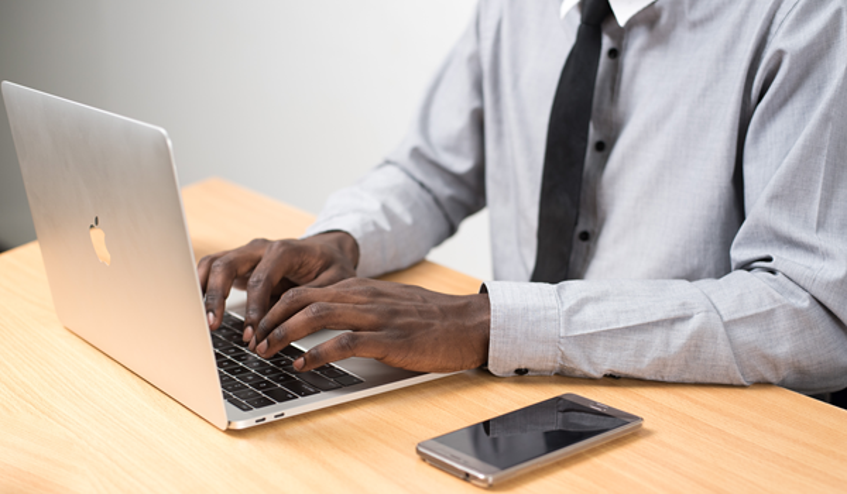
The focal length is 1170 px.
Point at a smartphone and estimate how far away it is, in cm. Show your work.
Pixel: (525, 439)
Endpoints: (427, 462), (638, 417)
Span in pixels = √((638 − 427)² + (462 − 417)²) = 216 px
True span ≈ 14.0 cm
Depth = focal length × true span / span in pixels = 1170 × 14.0 / 216 = 75.8 cm
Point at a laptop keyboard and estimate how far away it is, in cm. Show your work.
Pixel: (267, 373)
Endpoints: (215, 357), (362, 381)
Span in pixels = √((362 − 215)² + (381 − 357)²) = 149 px
True span ≈ 10.5 cm
Depth = focal length × true span / span in pixels = 1170 × 10.5 / 149 = 82.4 cm
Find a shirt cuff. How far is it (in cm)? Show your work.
Pixel: (523, 328)
Endpoints: (521, 282), (525, 374)
Span in pixels = √((525 − 521)² + (374 − 282)²) = 92 px
True span ≈ 6.7 cm
Depth = focal length × true span / span in pixels = 1170 × 6.7 / 92 = 85.2 cm
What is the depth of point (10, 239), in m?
1.135
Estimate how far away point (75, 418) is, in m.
0.791
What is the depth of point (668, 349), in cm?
85.3
